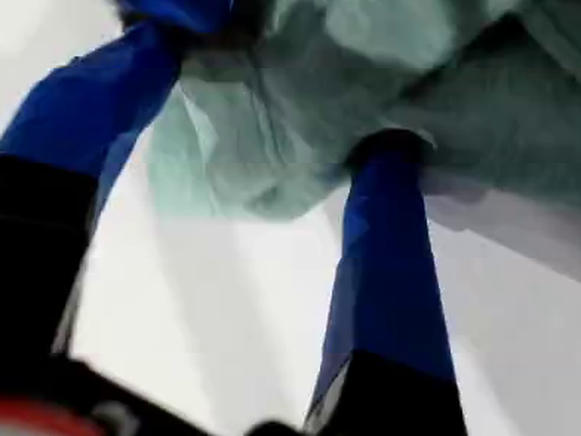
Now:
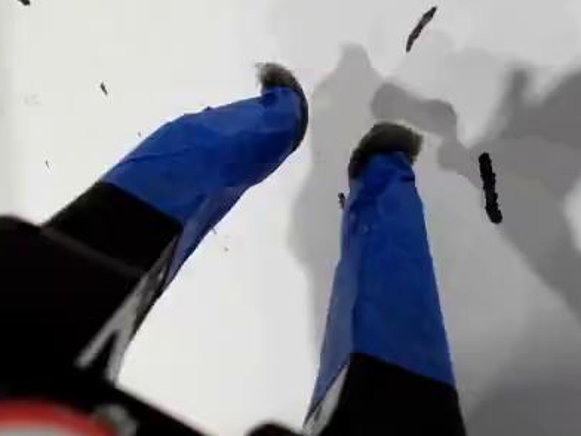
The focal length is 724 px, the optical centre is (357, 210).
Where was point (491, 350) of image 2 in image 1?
out of view
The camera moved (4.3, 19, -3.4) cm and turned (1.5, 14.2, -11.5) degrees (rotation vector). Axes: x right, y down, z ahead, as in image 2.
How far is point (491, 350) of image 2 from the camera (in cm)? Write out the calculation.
Match in image 1: out of view, so can't triangulate
Estimated depth ≈ 18.4 cm
